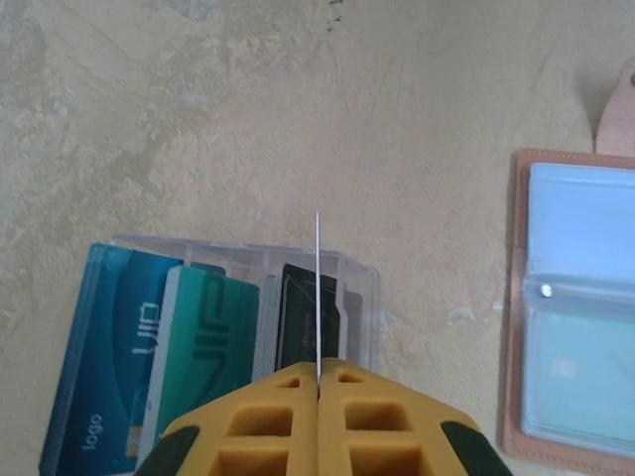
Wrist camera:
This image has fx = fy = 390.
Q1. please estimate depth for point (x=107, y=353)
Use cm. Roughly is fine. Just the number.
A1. 15

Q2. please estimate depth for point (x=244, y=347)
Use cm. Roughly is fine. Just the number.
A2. 18

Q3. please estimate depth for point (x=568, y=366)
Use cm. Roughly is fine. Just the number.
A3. 18

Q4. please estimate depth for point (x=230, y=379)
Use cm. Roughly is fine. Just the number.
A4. 17

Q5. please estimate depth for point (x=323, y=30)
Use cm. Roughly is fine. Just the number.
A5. 26

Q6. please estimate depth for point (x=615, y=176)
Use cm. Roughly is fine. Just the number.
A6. 20

